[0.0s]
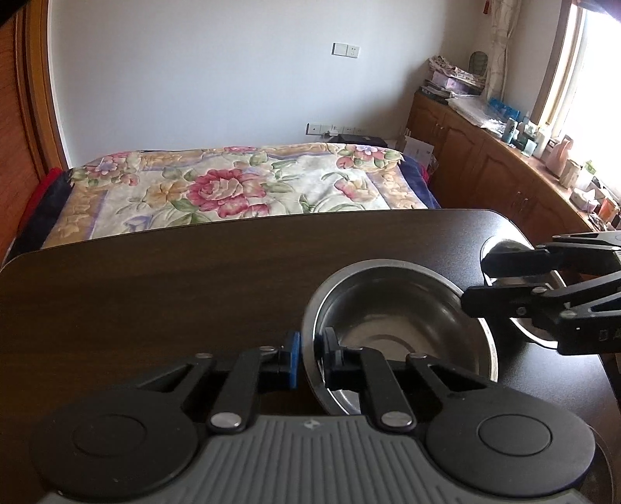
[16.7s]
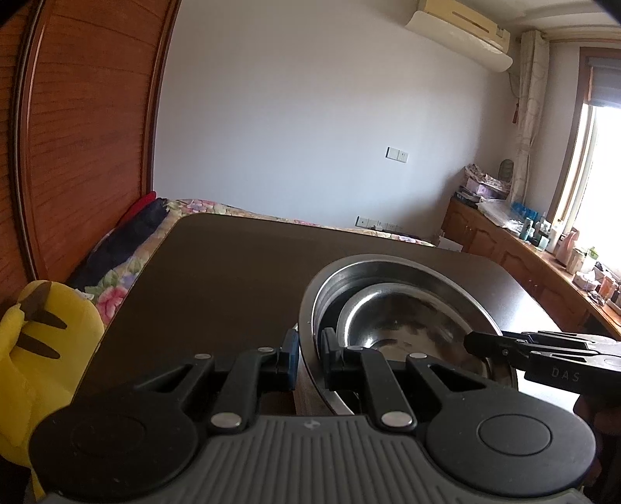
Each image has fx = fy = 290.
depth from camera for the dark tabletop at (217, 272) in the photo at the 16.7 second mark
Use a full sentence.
The dark tabletop at (217, 272) in the photo at the 16.7 second mark lies at roughly 33.9cm from the camera.

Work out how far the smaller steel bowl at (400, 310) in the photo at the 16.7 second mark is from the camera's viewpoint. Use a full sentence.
From the lens, the smaller steel bowl at (400, 310) in the photo at the 16.7 second mark is about 21.4cm away.

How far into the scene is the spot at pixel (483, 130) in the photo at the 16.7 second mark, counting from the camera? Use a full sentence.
The spot at pixel (483, 130) in the photo at the 16.7 second mark lies at roughly 189.8cm from the camera.

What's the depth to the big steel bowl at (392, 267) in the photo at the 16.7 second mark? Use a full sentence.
The camera sees the big steel bowl at (392, 267) in the photo at the 16.7 second mark at a depth of 21.5cm.

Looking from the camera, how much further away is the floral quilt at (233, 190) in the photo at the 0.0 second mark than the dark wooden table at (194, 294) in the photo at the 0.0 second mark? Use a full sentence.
The depth gap between the dark wooden table at (194, 294) in the photo at the 0.0 second mark and the farther floral quilt at (233, 190) in the photo at the 0.0 second mark is 68.8cm.

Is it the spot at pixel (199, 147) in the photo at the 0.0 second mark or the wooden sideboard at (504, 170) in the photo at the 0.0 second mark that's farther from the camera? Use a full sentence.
Of the spot at pixel (199, 147) in the photo at the 0.0 second mark and the wooden sideboard at (504, 170) in the photo at the 0.0 second mark, the more remote from the camera is the spot at pixel (199, 147) in the photo at the 0.0 second mark.

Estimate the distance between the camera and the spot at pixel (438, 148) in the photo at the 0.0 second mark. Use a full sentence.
From where the picture was taken, the spot at pixel (438, 148) in the photo at the 0.0 second mark is about 163.4cm away.

